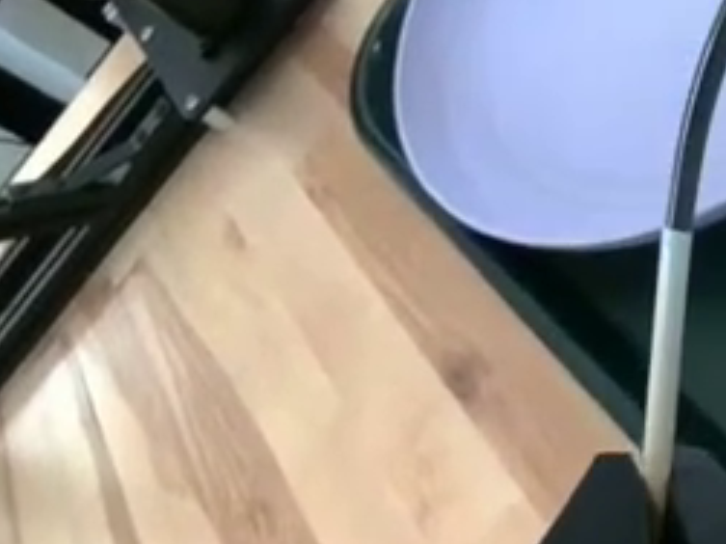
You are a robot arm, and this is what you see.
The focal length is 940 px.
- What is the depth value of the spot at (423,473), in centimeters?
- 37.9 cm
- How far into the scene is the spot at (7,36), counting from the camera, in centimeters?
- 203.8 cm
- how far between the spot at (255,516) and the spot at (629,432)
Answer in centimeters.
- 20.4 cm
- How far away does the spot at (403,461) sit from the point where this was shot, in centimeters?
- 39.0 cm
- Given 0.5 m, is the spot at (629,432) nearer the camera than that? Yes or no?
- yes
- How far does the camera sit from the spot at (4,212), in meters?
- 0.612 m
